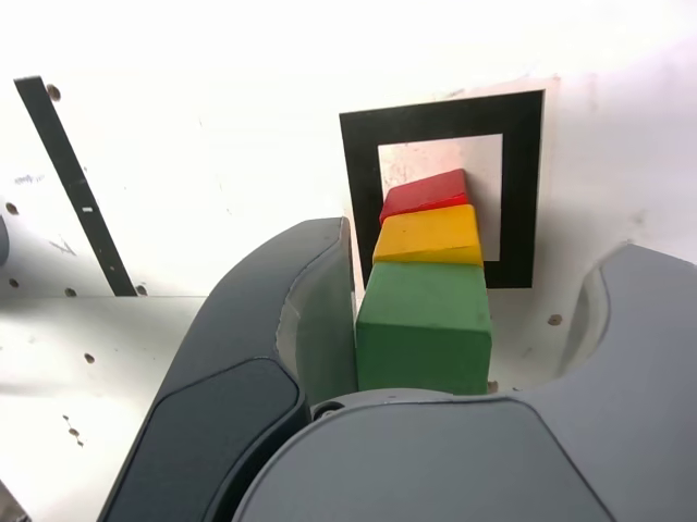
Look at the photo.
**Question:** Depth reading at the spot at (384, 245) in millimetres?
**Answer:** 167

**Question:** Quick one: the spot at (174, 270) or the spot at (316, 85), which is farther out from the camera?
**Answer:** spot at (174, 270)

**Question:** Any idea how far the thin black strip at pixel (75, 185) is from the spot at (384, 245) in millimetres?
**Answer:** 223

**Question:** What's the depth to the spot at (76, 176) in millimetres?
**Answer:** 271

